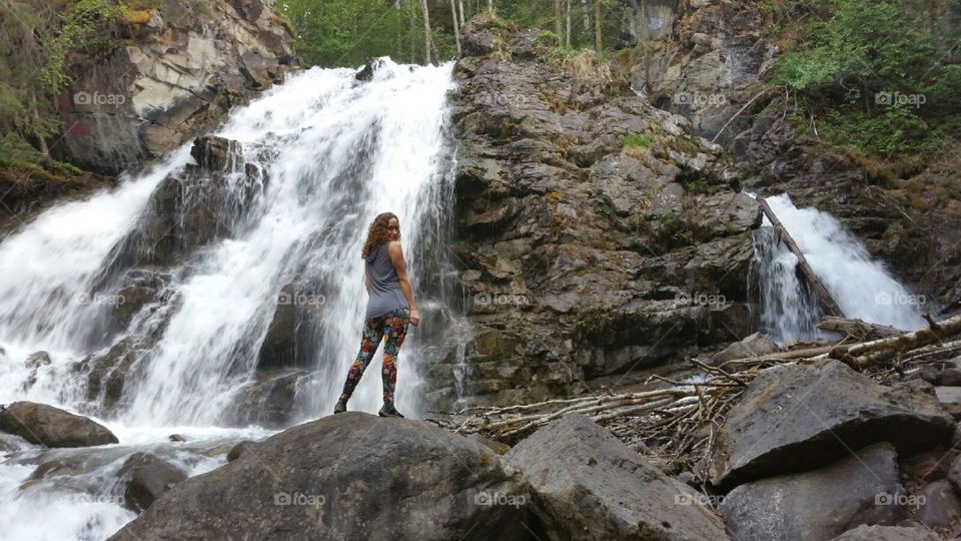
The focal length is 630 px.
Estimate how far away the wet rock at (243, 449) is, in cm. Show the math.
Edges: (227, 461), (253, 440)
True size ≈ 22.2 cm
Apparent size = √((253 − 227)² + (461 − 440)²) = 33 px
Depth = focal length × true size / apparent size = 630 × 22.2 / 33 = 423.8 cm
